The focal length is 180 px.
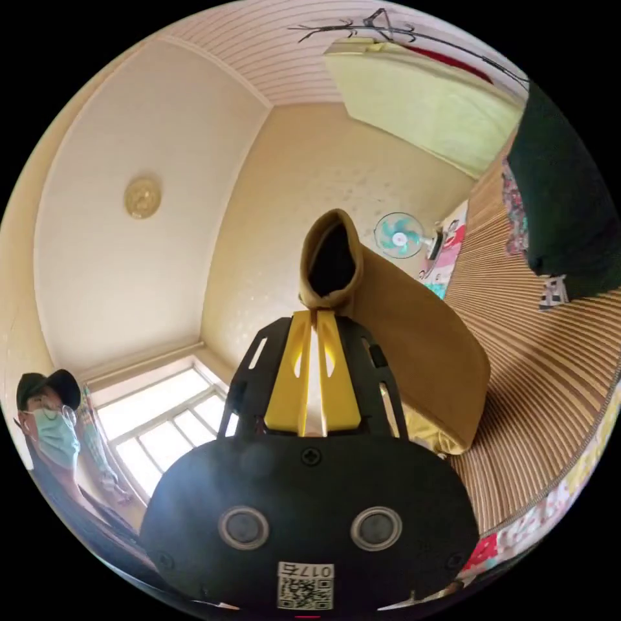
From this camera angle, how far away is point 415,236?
1257 millimetres

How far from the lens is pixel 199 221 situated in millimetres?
1998

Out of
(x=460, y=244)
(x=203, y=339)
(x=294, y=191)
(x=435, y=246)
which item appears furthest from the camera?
(x=203, y=339)

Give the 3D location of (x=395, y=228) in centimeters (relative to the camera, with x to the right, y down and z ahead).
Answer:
(70.1, -73.9, 131.0)

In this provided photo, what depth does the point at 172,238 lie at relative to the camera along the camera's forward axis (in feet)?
5.816

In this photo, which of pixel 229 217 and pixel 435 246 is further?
pixel 229 217

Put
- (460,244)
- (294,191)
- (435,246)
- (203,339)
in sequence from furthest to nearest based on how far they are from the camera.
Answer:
(203,339)
(294,191)
(435,246)
(460,244)

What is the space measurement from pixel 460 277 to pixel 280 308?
6.165 ft

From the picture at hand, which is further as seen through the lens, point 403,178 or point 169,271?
point 169,271

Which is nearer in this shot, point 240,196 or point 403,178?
point 403,178

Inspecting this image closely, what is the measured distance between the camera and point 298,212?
188.0cm

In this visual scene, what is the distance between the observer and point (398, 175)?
4.579 feet

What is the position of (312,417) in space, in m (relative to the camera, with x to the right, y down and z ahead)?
(0.024, 1.399, 2.339)

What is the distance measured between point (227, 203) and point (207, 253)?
81.1 centimetres

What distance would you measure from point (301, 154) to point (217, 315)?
2.582 meters

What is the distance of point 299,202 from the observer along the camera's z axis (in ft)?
6.067

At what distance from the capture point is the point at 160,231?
158.7 centimetres

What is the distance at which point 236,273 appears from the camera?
7.752 ft

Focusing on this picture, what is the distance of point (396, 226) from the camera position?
1.296 metres

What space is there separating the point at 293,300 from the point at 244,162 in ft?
7.104

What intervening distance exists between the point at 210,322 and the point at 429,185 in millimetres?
3518

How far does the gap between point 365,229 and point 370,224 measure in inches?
3.39

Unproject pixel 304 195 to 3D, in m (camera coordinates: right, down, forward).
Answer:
(-0.077, -1.395, 1.809)
